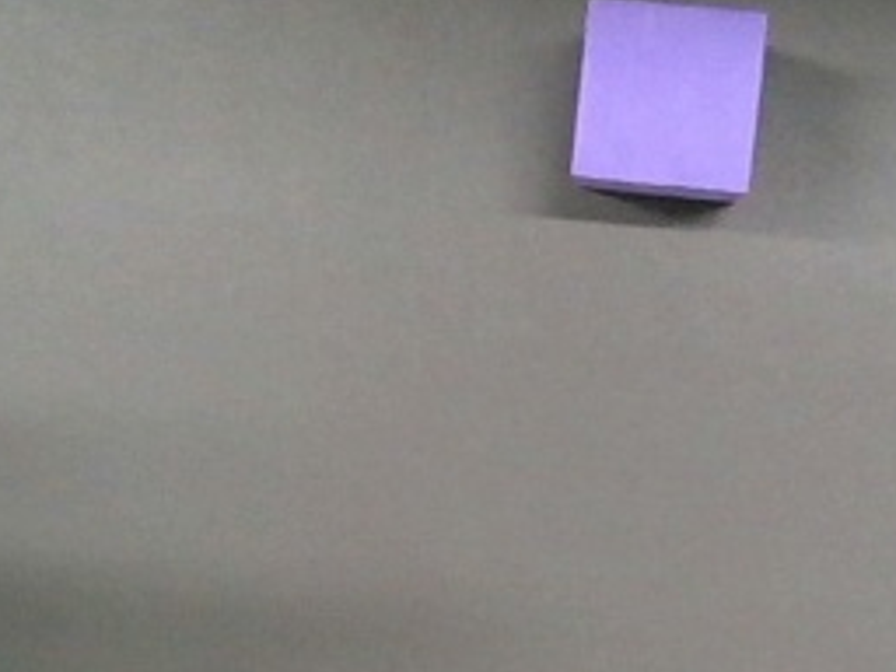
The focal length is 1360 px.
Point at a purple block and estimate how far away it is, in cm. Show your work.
Pixel: (677, 71)
Opposite edges: (660, 192), (679, 4)
Size in the image = √((679 − 660)² + (192 − 4)²) = 189 px
True size ≈ 6.2 cm
Depth = focal length × true size / size in the image = 1360 × 6.2 / 189 = 44.6 cm
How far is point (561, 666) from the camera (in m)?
0.559
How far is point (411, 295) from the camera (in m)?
0.534
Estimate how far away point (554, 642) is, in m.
0.557
